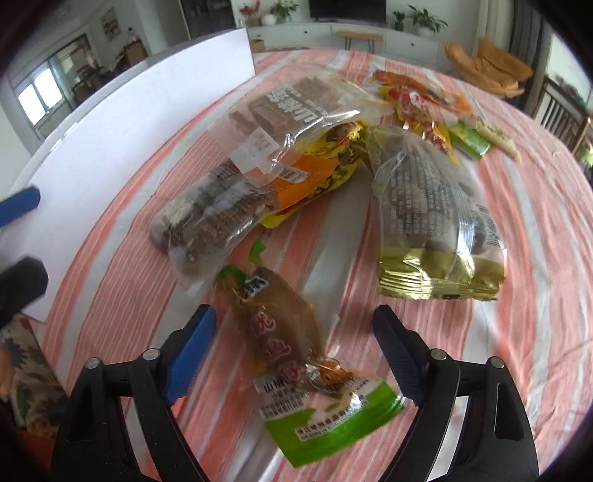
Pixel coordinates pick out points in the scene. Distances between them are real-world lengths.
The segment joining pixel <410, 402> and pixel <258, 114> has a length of 0.23 m.
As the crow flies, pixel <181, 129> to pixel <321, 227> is 0.24 m.
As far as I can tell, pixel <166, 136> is 0.24 m from the camera.
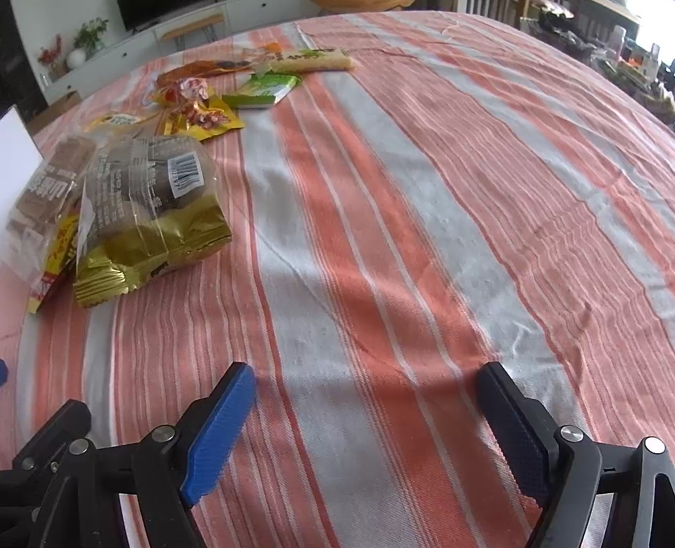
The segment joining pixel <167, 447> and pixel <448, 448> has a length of 0.09 m.
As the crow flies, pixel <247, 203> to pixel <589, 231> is 0.20 m.
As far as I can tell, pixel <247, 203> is 0.18 m from the camera.
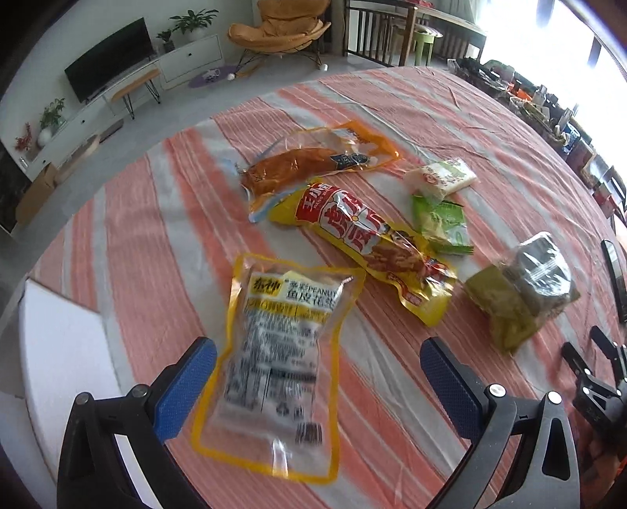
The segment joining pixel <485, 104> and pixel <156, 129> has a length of 1.83 m.
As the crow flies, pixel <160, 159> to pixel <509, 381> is 0.46 m.
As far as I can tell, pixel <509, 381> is 0.14 m from the camera.
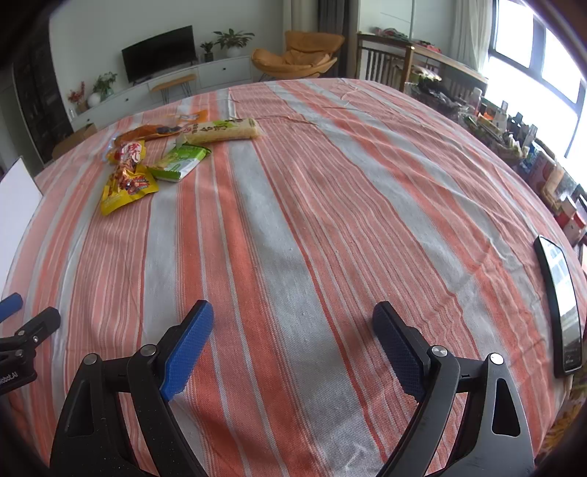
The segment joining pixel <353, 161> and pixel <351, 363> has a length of 0.18 m.
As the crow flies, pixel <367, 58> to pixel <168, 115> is 2.18 m.
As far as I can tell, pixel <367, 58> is 1.54 m from the camera.
